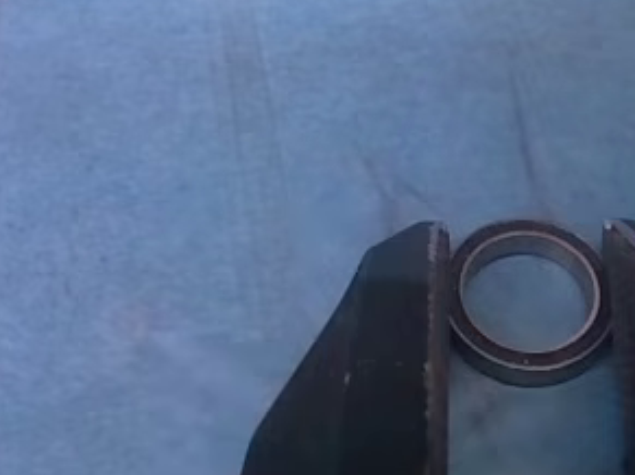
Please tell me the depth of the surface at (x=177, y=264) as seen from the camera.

0.111 metres

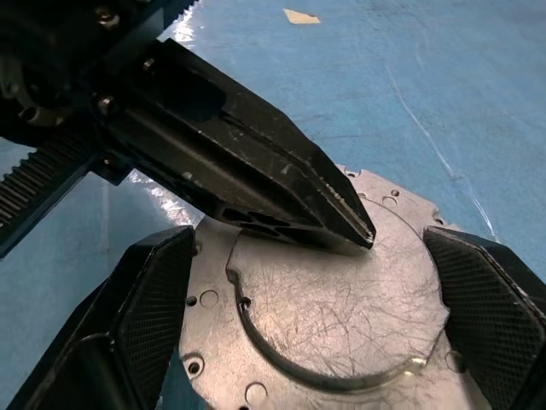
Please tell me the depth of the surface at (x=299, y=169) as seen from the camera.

0.079 metres

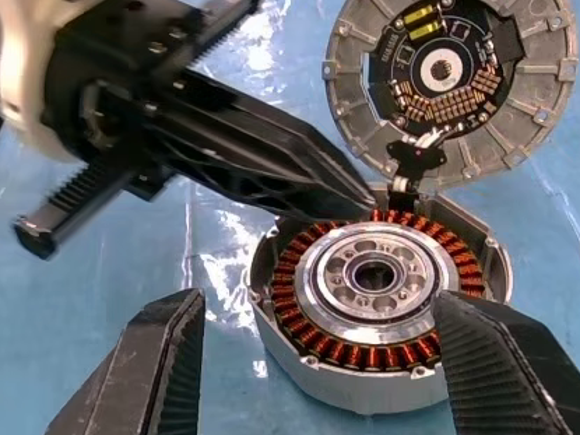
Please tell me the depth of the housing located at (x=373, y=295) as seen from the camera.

0.196 metres

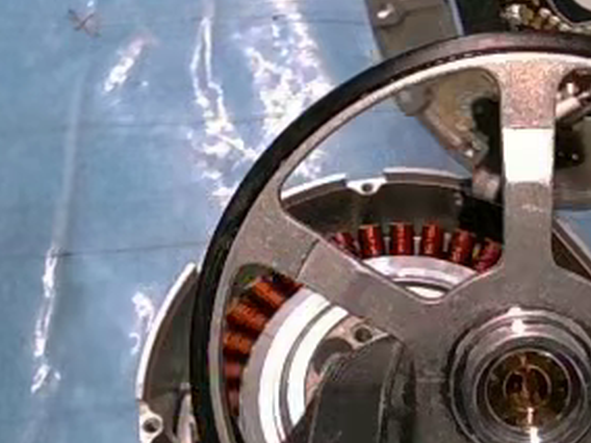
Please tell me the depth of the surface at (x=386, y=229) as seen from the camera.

0.169 metres

